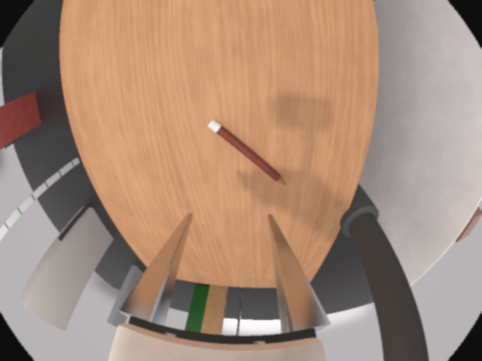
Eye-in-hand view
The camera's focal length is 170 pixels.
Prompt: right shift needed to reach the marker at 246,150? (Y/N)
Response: Y

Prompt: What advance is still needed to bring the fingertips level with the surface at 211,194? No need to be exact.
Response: approx. 0.14 metres

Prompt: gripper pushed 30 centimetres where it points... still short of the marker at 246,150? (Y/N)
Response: N

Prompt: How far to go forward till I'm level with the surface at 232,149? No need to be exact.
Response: approx. 0.13 metres

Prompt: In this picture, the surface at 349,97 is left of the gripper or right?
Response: right

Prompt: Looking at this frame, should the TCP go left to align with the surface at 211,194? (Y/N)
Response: Y

